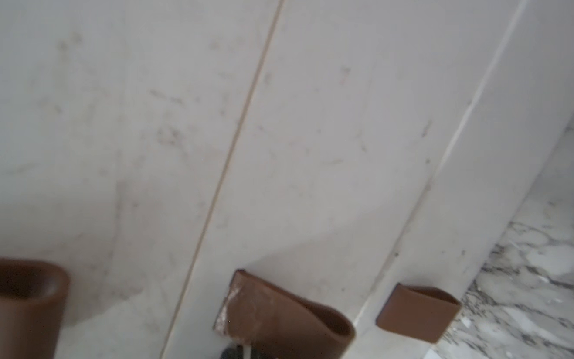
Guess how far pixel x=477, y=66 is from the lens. 10.0cm.
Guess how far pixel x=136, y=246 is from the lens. 6.1cm.
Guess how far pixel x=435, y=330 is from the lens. 13.9cm.
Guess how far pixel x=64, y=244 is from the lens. 5.2cm.
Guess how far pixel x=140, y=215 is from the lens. 5.9cm.
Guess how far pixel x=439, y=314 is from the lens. 13.5cm.
